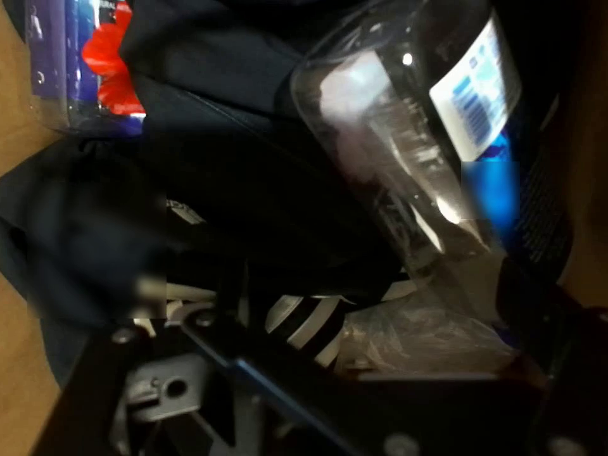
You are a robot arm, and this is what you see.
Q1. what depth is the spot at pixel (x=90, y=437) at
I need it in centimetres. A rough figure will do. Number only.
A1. 8

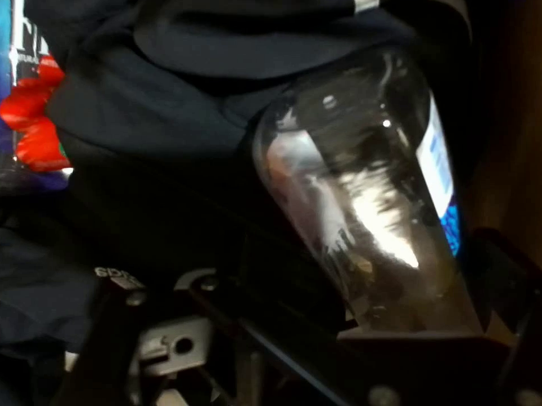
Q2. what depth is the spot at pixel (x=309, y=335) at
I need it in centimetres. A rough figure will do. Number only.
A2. 9

